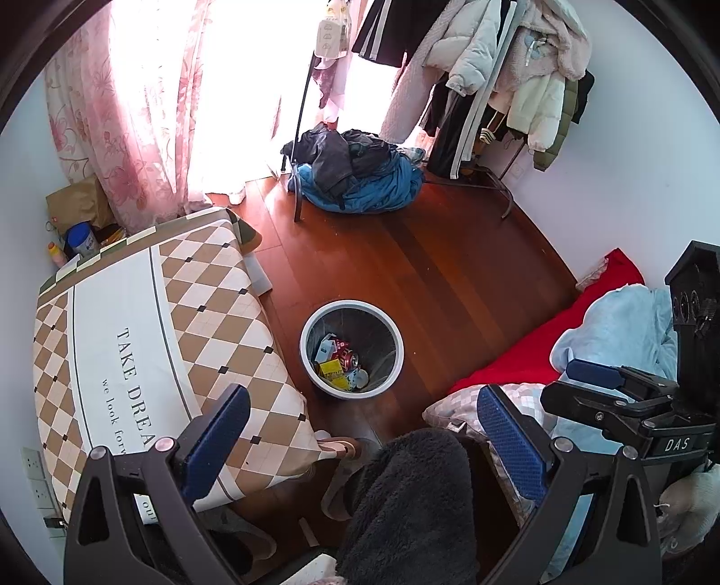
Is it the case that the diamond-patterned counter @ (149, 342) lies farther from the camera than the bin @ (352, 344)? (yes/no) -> no
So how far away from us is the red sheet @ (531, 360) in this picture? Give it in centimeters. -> 61.2 cm
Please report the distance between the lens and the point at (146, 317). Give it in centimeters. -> 38.5 cm
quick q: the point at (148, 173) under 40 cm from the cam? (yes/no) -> no
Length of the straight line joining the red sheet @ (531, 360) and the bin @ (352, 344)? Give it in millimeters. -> 512 mm
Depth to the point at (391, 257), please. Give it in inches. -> 46.6 in
